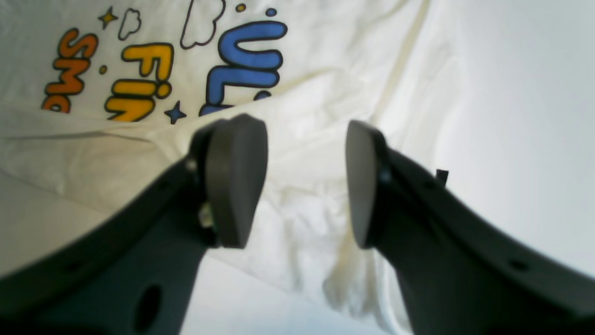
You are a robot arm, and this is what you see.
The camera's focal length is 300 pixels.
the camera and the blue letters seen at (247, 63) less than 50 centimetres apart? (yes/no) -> yes
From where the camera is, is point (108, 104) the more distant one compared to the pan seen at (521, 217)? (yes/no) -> The camera can't see the pan from here.
